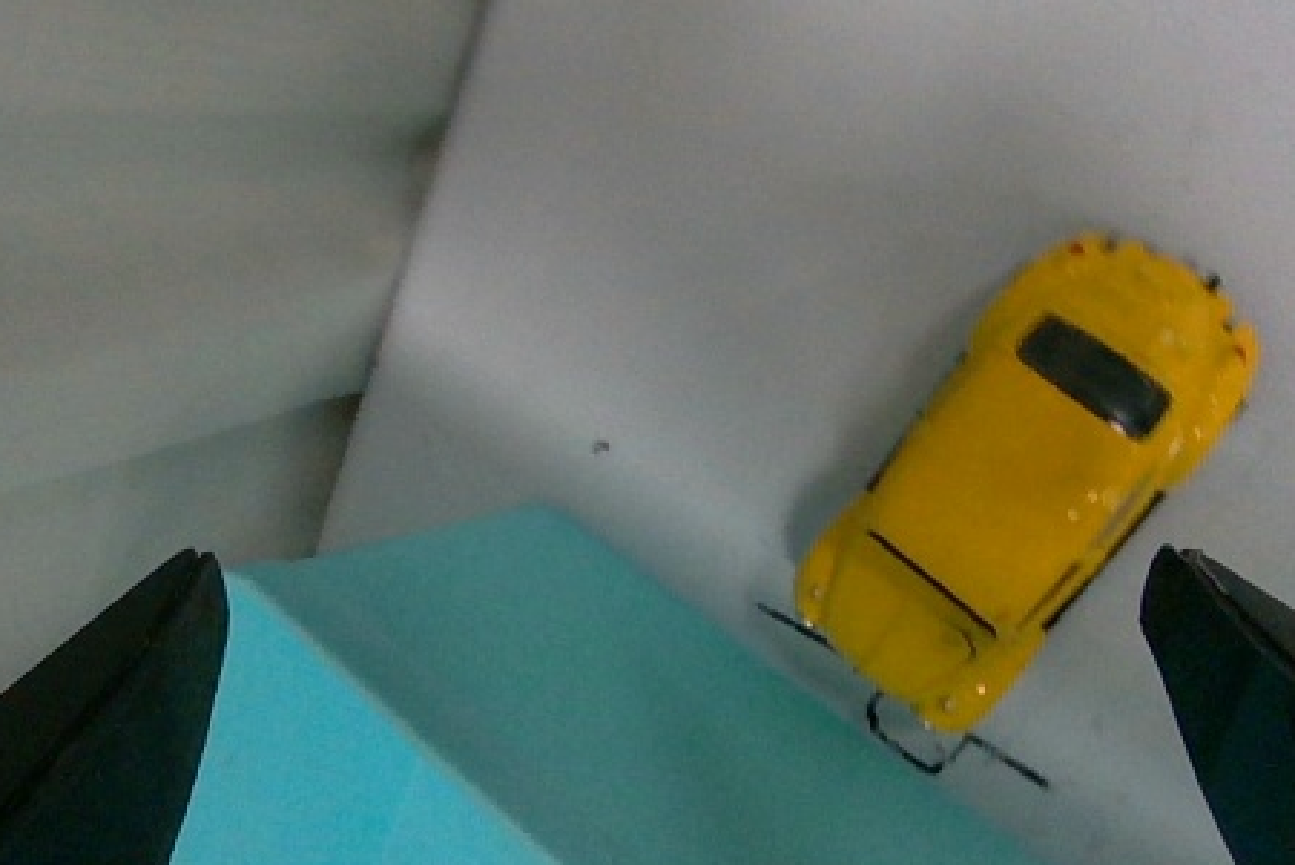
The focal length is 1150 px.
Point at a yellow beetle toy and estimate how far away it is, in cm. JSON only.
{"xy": [1032, 466], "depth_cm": 20.2}
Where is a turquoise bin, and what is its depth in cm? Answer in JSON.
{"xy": [567, 788], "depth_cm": 19.8}
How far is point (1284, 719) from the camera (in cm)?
8.2
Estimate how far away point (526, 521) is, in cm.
29.1
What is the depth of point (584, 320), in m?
0.297
